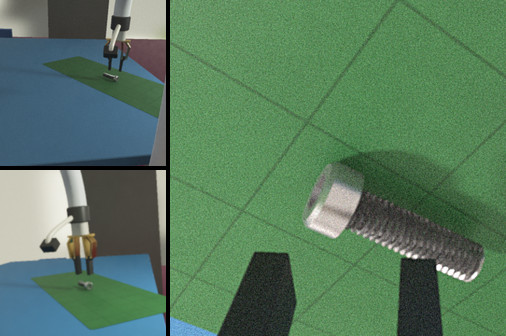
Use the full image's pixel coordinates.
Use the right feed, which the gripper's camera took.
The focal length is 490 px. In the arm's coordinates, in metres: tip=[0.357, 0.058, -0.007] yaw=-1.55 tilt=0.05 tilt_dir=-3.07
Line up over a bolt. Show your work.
Bolt: pixel (386, 223)
Spot straight below the gripper: (362, 172)
Error right in the image: about 0.009 m
Error up in the image: about -0.008 m
Image right, in the arm's axes = (cos(yaw), sin(yaw)) = (cos(-1.55), sin(-1.55)) = (0.021, -1.000)
Image up, in the arm's axes = (-sin(yaw), cos(yaw)) = (1.000, 0.021)
Move = error right * image right + error up * image up = 0.009 * (0.021, -1.000) + (-0.008) * (1.000, 0.021) = (-0.008, -0.009) m
Target = tip + move = (0.357, 0.058) + (-0.008, -0.009) = (0.349, 0.049) m
Distance to move = sqrt((-0.008)^2 + (-0.009)^2) = 0.012 m
Lined up to begin with (within 0.02 m)? 0.012 < 0.02, so yes
